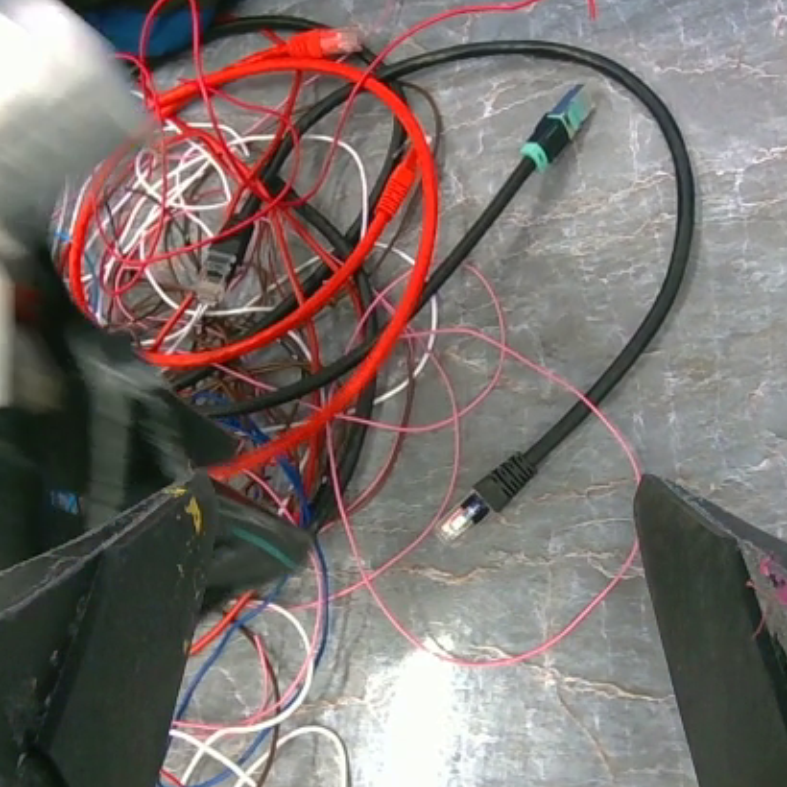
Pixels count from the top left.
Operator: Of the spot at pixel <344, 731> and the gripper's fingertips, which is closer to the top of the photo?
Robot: The gripper's fingertips
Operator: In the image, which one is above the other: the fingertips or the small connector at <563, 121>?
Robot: The small connector at <563, 121>
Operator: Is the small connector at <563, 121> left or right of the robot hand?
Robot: Right
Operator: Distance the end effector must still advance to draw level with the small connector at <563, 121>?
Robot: Approx. 8.0 in
